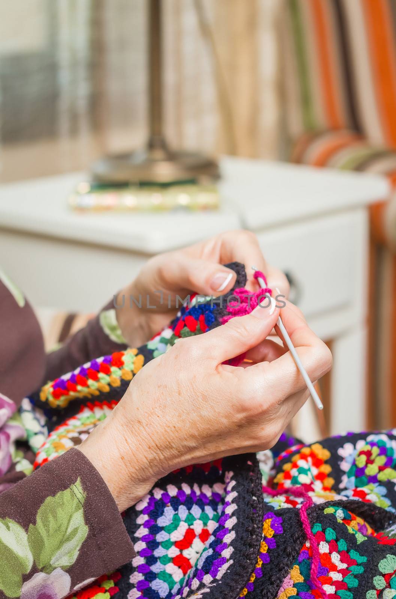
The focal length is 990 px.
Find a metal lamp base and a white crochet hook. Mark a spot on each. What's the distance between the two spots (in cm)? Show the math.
Metal lamp base: at (155, 167), depth ≈ 131.8 cm
White crochet hook: at (293, 351), depth ≈ 67.4 cm
Gap across the image ≈ 24.3 cm
Depth gap = 131.8 - 67.4 = 64.4 cm
Straight-line distance = √(gap across the image² + depth gap²) = √(24.3² + 64.4²) = 68.8 cm
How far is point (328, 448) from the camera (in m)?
0.786
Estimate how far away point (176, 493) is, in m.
0.730
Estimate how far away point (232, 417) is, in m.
0.670
